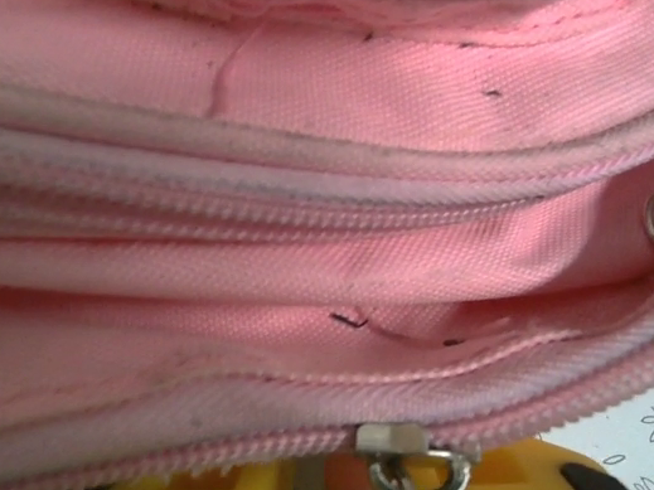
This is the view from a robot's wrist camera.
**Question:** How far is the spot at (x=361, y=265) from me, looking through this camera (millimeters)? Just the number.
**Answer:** 74

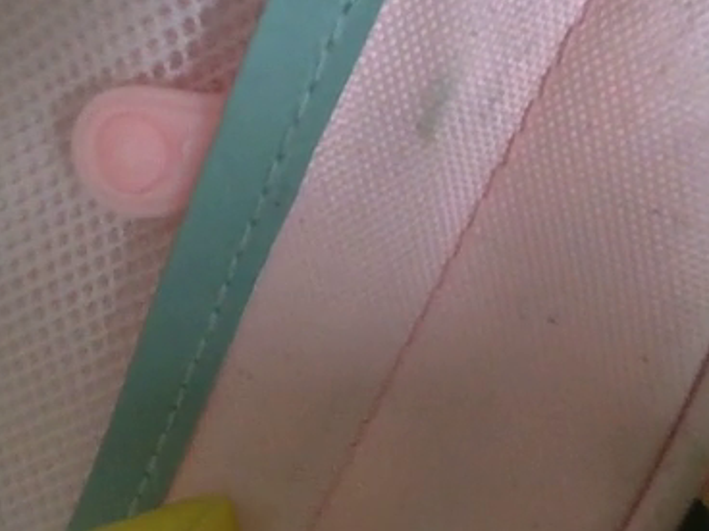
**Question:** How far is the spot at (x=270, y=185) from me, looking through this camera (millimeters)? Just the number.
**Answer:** 84

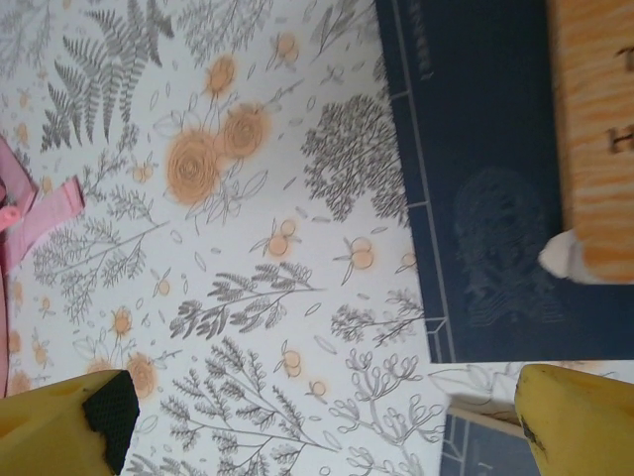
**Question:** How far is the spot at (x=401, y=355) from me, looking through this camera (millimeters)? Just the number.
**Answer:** 178

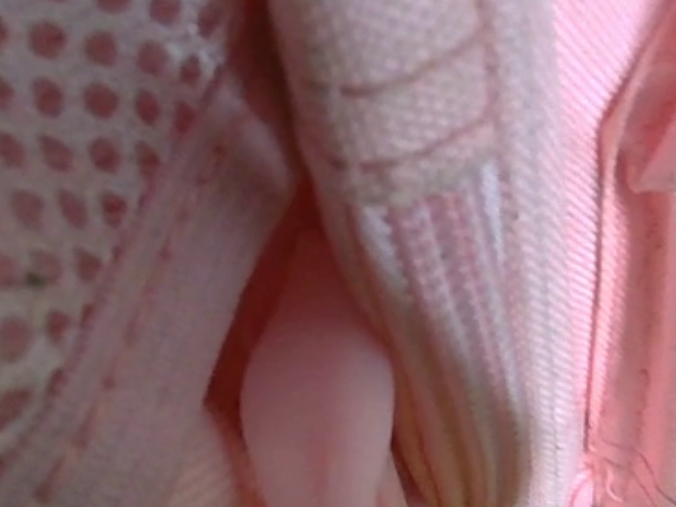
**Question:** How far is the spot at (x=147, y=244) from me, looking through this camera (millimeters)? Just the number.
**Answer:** 67

